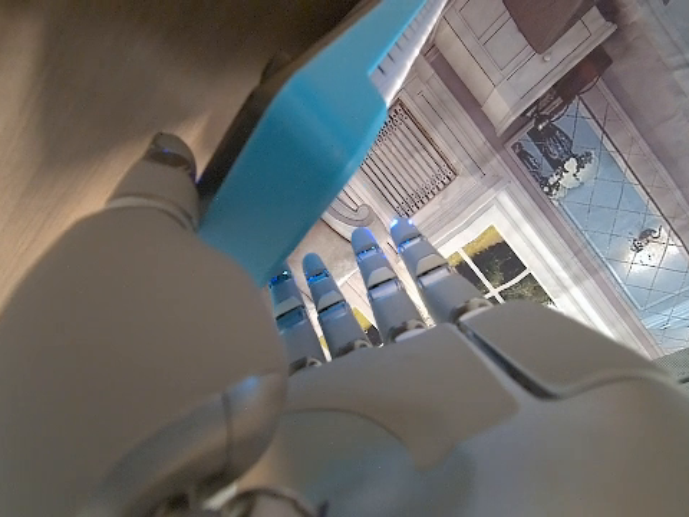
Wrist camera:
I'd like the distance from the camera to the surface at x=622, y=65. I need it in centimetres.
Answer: About 61.2 centimetres from the camera.
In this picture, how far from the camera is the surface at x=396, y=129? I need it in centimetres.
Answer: It's about 67.9 centimetres away.
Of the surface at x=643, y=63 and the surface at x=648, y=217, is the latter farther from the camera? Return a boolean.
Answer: true
